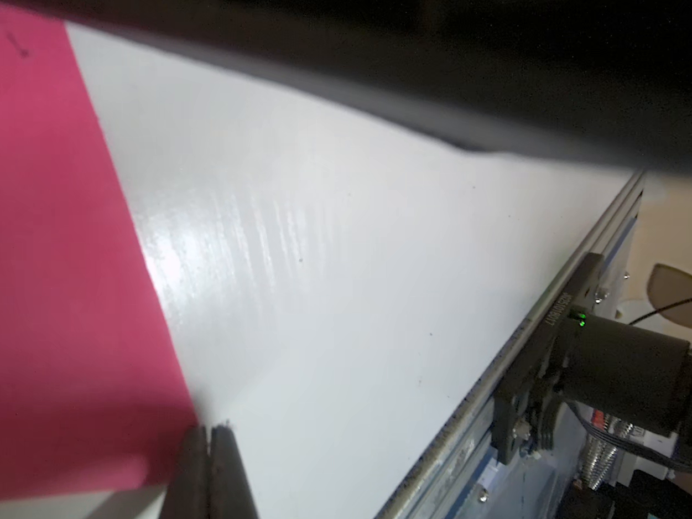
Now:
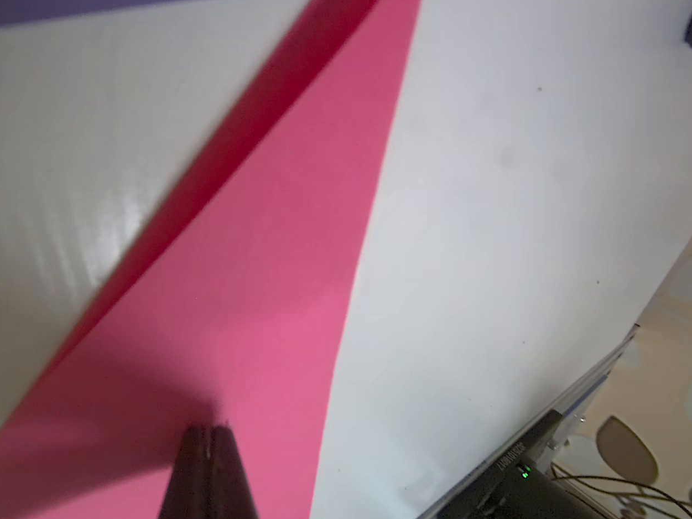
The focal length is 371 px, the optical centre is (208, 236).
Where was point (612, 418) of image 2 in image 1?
[658, 266]
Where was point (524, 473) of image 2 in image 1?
[581, 322]
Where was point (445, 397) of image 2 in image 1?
[436, 172]
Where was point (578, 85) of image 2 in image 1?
out of view
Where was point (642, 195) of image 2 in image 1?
out of view
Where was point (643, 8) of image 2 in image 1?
out of view
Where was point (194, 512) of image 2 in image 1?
on the gripper
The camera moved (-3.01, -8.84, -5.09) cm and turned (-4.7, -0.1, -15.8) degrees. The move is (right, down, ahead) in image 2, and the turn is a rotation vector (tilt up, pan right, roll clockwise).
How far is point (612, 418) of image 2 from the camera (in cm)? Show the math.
Match in image 1: (658, 266)
Lens distortion: small, but non-square pixels can throw off triangulation
Estimated depth: about 51.9 cm
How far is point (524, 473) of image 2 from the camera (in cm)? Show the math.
Match in image 1: (581, 322)
Lens distortion: small, but non-square pixels can throw off triangulation
Estimated depth: about 32.8 cm
